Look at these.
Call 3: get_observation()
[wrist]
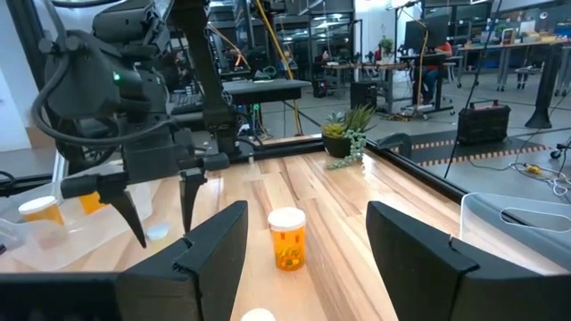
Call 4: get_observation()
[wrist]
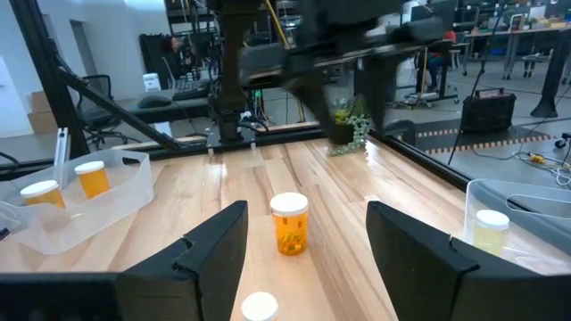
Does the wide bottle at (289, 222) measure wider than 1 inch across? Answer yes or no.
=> Yes
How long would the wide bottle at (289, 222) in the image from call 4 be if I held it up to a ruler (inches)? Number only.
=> 3.1
